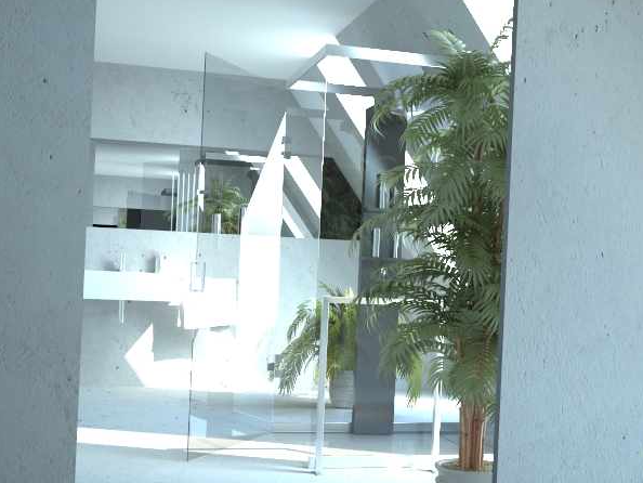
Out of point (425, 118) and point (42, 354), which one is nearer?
point (42, 354)

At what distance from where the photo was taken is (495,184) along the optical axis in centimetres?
260

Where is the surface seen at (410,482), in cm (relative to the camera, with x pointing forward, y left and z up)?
(253, -24, -64)

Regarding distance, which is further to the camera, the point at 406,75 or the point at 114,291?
the point at 406,75

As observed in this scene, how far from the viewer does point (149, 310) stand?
238 cm

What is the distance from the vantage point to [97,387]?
7.71 ft

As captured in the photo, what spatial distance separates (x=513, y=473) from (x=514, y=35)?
1195 millimetres

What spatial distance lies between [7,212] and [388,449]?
3.69 ft

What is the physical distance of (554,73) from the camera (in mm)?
2624

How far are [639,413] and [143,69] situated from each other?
1637mm

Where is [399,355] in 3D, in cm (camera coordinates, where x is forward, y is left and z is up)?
(253, -21, -30)

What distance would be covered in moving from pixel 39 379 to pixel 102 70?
2.48 feet

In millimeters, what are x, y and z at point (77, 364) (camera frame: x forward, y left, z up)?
(2323, 585, -295)

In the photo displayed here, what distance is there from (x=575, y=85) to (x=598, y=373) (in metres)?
0.80

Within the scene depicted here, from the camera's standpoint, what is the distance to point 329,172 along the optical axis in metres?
2.49

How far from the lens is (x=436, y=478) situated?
255cm

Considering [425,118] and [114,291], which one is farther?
[425,118]

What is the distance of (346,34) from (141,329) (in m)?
0.92

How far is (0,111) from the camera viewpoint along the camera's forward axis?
2.29m

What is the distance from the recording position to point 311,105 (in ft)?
8.14

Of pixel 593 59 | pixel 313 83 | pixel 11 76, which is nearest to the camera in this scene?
pixel 11 76

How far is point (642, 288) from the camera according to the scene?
2.68 meters

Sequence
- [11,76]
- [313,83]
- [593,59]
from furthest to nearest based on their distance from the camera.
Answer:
[593,59]
[313,83]
[11,76]
